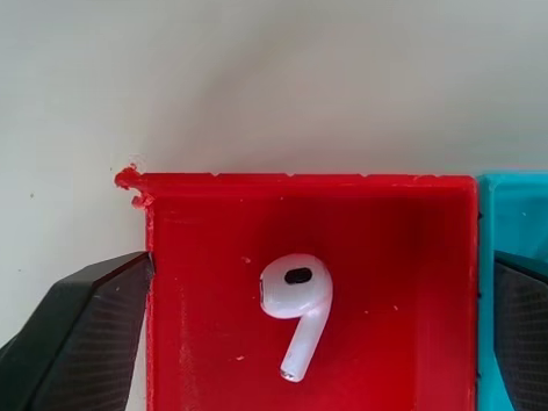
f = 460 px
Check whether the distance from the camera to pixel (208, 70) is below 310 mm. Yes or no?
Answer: yes
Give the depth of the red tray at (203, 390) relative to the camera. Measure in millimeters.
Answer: around 118 mm
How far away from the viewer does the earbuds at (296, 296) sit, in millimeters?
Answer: around 104 mm
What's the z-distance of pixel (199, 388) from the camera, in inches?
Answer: around 4.6 in
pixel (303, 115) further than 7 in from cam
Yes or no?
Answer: no
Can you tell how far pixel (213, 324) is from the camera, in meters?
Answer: around 0.116 m
